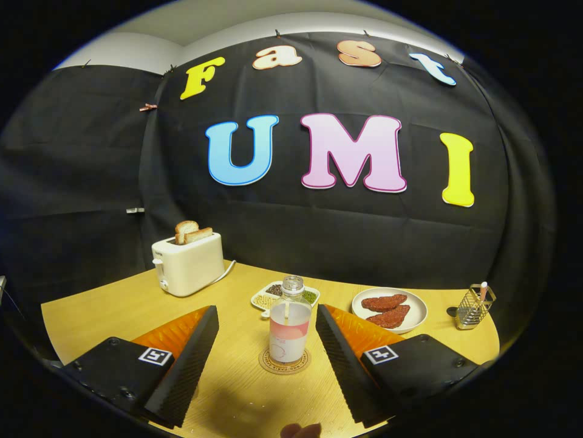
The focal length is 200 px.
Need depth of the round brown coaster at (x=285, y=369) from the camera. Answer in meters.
0.228 meters.

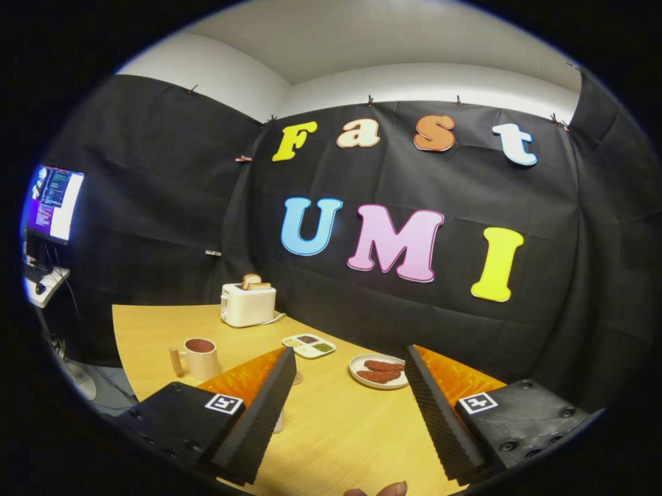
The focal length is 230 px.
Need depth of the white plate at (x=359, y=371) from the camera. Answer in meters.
0.555 meters.

